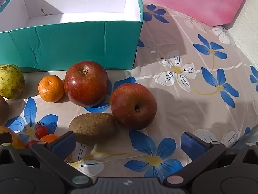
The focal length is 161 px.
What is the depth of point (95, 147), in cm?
22.2
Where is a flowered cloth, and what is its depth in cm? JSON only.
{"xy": [190, 83], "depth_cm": 30.3}
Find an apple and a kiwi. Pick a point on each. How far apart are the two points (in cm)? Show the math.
Apple: at (133, 106), depth: about 21.0 cm
Kiwi: at (92, 128), depth: about 20.4 cm
Offset in the image plane: about 6.0 cm
Depth offset = 21.0 - 20.4 = 0.6 cm
Distance = sqrt(offset in the image plane^2 + depth offset^2) = sqrt(6.0^2 + 0.6^2) = 6.0 cm
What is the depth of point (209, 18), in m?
0.412
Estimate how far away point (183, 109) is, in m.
0.270
